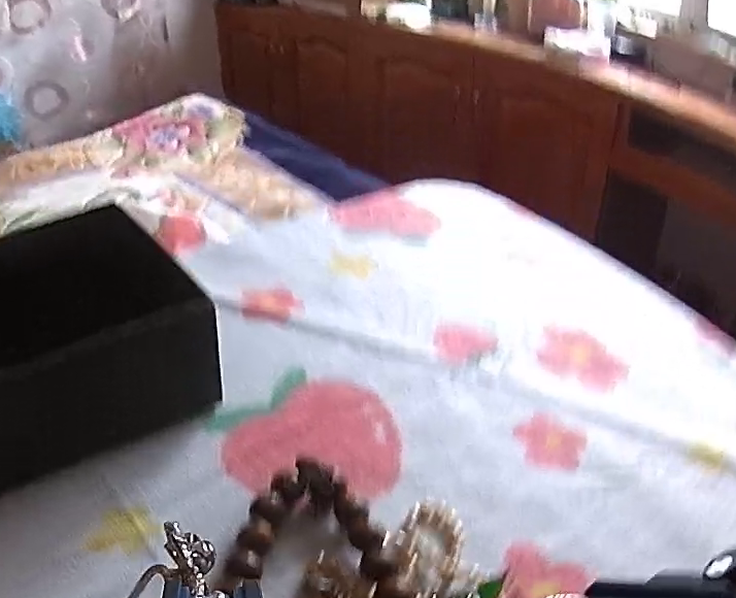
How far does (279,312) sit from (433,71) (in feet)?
4.587

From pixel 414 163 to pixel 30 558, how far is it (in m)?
1.647

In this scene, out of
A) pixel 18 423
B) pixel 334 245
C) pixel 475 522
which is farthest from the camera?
pixel 334 245

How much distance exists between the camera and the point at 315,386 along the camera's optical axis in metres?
0.295

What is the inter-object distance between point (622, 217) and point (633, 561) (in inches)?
53.77

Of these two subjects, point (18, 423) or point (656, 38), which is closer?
point (18, 423)

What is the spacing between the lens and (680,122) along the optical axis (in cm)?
115.0

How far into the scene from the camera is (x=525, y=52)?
1.407 m

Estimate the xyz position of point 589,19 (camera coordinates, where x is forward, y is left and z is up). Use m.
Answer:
(1.519, -0.621, 0.764)

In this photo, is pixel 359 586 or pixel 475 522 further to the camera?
pixel 475 522

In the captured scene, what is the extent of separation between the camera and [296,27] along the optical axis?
1905mm

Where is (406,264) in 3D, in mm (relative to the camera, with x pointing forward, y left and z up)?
(400, -25, 22)

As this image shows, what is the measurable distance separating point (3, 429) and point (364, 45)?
1.709 metres

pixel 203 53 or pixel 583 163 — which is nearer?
pixel 583 163

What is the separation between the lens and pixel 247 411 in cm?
27.6

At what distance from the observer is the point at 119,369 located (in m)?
0.230

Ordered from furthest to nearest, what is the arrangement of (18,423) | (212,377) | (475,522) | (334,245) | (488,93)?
1. (488,93)
2. (334,245)
3. (212,377)
4. (475,522)
5. (18,423)

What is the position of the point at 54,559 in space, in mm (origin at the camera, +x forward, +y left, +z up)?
(198, 114, -94)

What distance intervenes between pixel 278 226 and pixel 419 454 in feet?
0.714

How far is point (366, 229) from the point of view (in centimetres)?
43.7

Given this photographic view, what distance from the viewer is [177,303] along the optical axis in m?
0.276

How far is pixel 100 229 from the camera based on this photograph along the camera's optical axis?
0.321 m

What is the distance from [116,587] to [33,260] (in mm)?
191
